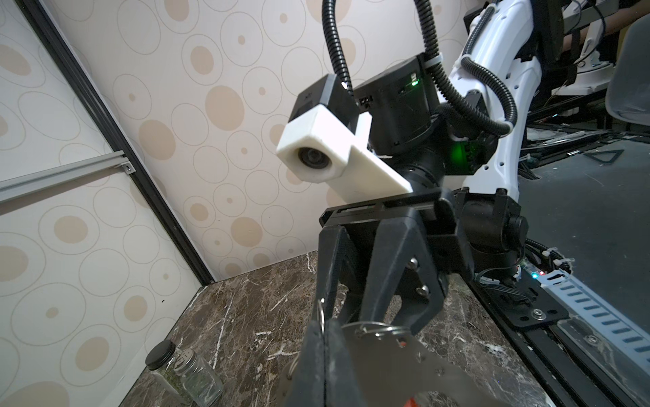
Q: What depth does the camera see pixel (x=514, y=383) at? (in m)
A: 0.268 m
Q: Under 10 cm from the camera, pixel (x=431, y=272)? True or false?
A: false
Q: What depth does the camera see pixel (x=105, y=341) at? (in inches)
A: 19.6 in
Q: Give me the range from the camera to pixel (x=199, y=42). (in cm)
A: 55.6 cm
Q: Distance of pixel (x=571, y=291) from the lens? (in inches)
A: 12.8 in
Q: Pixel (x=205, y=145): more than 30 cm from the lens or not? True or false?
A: true
